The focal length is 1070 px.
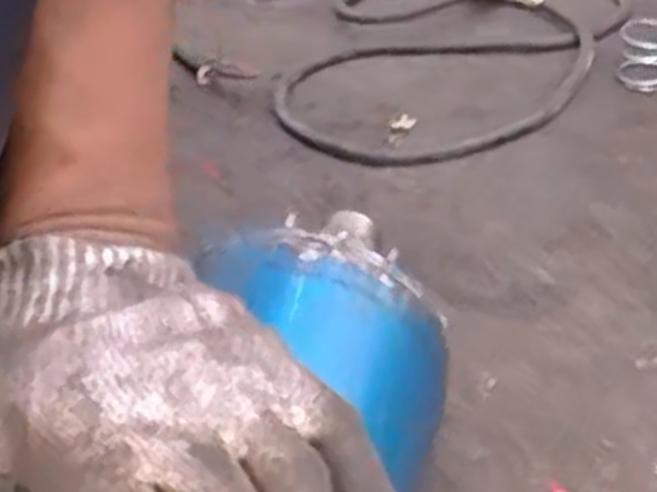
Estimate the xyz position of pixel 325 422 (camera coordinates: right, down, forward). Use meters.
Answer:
(-0.001, 0.059, 0.357)

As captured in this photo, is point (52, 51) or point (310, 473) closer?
point (310, 473)

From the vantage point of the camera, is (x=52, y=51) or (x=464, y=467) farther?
(x=464, y=467)

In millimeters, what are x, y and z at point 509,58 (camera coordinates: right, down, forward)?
(141, -145, 820)

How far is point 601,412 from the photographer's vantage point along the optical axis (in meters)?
0.537

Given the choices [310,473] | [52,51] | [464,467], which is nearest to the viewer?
[310,473]

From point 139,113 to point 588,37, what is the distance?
1.702 ft

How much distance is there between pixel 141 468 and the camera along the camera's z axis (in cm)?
32.4

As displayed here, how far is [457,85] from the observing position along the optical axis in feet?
2.646

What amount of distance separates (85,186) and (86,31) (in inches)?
2.10

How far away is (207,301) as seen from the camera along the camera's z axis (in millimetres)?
381

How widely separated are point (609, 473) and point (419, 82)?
1.292 ft

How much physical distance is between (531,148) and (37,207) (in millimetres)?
441

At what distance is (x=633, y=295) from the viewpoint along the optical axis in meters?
0.608

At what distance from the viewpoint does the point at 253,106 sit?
0.799 meters

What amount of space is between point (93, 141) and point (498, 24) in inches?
22.47

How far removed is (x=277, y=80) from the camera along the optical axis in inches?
32.34

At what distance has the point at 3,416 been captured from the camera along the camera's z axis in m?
0.341

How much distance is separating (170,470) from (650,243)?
16.02 inches

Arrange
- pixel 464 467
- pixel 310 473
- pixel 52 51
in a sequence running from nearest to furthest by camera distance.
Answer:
1. pixel 310 473
2. pixel 52 51
3. pixel 464 467

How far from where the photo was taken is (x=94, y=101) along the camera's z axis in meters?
0.386

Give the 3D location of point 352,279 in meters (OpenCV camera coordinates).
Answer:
(0.010, 0.014, 0.447)
